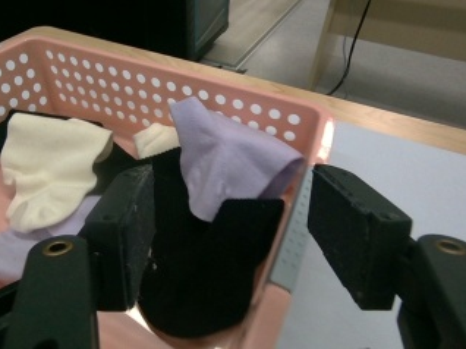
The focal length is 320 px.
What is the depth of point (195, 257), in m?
0.189
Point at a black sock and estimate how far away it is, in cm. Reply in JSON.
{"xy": [213, 276], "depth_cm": 18.5}
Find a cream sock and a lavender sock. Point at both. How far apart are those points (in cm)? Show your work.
Cream sock: at (52, 166), depth ~ 25.7 cm
Lavender sock: at (227, 154), depth ~ 21.5 cm
Offset across the image ~ 14.0 cm
Depth offset = 25.7 - 21.5 = 4.2 cm
Distance = sqrt(offset across the image**2 + depth offset**2) = sqrt(14.0**2 + 4.2**2) = 14.6 cm
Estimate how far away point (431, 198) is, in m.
0.274
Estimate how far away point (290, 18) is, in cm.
218.8
